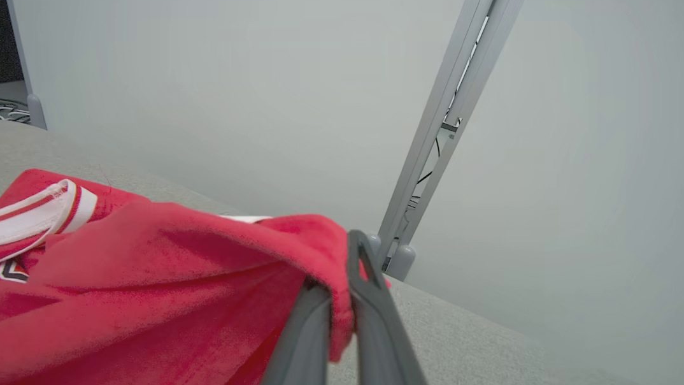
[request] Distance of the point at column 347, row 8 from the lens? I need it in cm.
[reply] Around 49 centimeters.
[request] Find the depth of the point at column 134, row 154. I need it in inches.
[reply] Around 31 inches.
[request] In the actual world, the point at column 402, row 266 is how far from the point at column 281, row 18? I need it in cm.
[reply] Around 52 centimeters.
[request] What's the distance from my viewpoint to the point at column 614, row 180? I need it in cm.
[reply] Around 47 centimeters.
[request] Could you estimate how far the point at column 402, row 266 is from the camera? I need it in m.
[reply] Around 0.66 meters.
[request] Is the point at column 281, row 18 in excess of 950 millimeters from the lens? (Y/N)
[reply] N.
